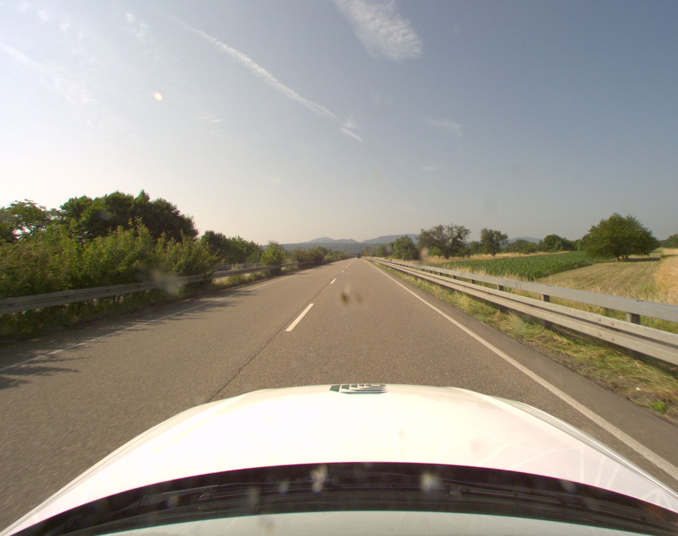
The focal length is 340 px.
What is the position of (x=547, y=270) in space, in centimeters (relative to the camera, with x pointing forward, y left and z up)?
(3765, -2363, -28)

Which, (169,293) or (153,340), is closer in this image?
(153,340)

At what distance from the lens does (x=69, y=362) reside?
17.8 feet

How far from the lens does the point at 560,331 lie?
19.9ft

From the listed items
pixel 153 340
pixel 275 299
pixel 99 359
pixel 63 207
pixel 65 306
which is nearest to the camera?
pixel 99 359

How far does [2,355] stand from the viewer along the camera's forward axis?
5979mm

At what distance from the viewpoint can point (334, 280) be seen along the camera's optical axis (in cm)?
2085

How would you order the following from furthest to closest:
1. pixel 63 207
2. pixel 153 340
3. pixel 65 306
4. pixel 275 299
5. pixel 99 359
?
pixel 63 207, pixel 275 299, pixel 65 306, pixel 153 340, pixel 99 359

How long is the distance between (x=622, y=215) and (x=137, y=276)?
85.6 m

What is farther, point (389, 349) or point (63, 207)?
point (63, 207)

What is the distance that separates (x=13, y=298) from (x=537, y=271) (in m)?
38.6

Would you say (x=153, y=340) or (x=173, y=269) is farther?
(x=173, y=269)

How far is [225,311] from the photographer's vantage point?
10013 mm

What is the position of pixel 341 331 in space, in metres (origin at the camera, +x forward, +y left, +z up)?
(7.00, -0.06, -1.28)

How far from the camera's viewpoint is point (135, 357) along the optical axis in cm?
562

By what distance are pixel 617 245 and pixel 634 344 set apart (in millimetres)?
72062

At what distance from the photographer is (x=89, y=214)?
124ft

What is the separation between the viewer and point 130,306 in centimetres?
1053

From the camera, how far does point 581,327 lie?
184 inches

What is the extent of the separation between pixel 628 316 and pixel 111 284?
447 inches

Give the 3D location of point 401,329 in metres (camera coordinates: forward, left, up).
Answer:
(6.92, -1.29, -1.23)

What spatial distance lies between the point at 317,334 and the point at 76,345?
170 inches

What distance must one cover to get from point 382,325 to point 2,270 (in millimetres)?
7701
